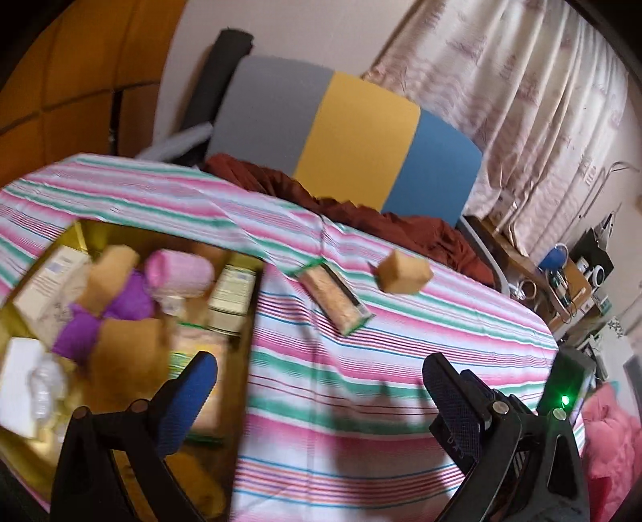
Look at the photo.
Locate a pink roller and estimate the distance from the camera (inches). (x=181, y=273), 8 inches
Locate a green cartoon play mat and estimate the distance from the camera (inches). I can't tell, because I don't see any green cartoon play mat.
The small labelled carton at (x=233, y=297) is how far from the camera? ~8 inches
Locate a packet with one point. (x=335, y=300)
